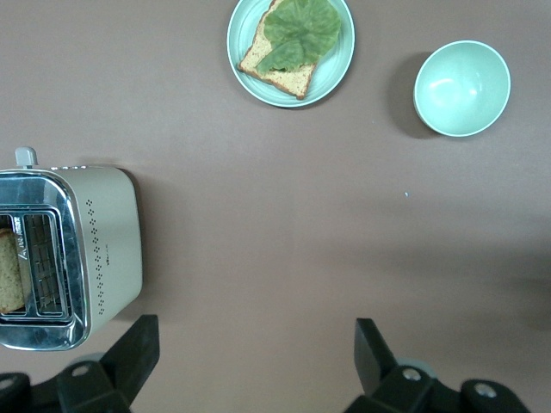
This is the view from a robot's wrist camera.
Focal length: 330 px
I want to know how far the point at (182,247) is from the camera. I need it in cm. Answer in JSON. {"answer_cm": 61.3}
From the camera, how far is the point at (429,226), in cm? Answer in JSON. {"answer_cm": 57.3}
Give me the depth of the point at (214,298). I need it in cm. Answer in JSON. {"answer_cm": 62.5}
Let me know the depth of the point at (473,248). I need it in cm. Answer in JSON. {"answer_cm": 57.4}
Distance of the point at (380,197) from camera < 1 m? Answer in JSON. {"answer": true}
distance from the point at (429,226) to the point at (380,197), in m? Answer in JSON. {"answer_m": 0.099}
